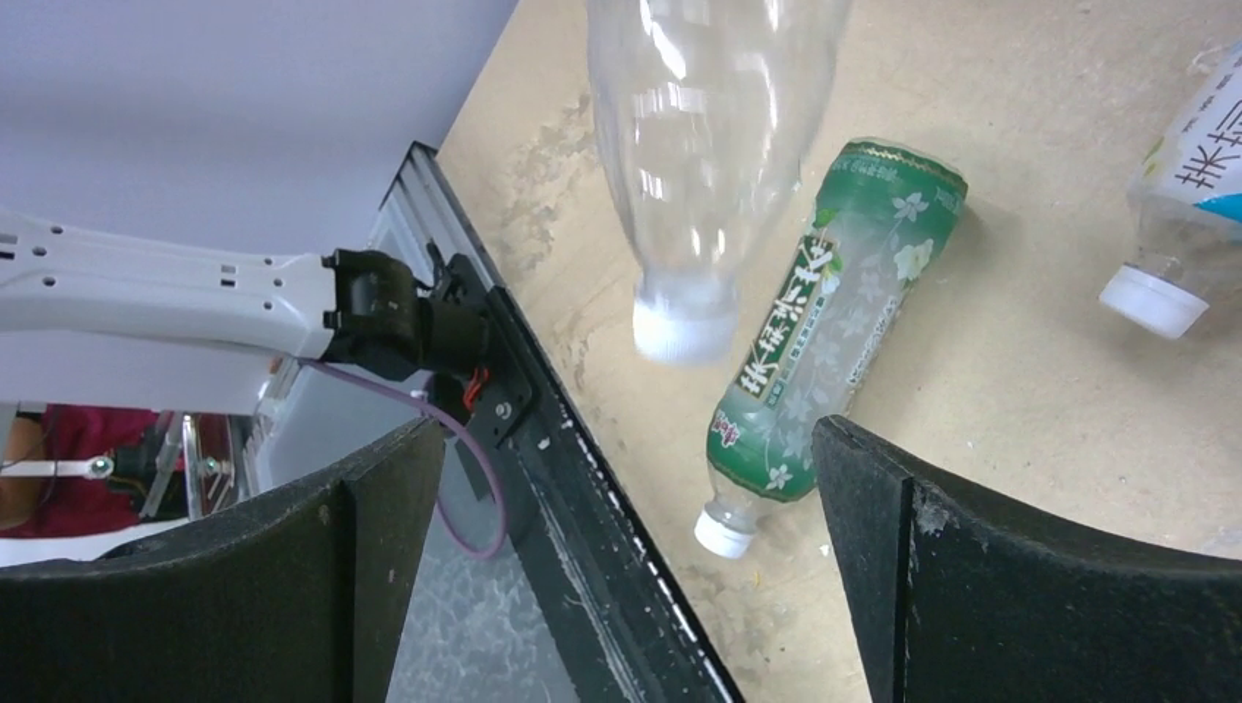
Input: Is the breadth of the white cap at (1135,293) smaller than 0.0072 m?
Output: No
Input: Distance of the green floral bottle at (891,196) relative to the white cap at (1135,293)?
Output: 10 cm
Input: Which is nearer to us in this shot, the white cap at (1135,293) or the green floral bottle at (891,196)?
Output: The white cap
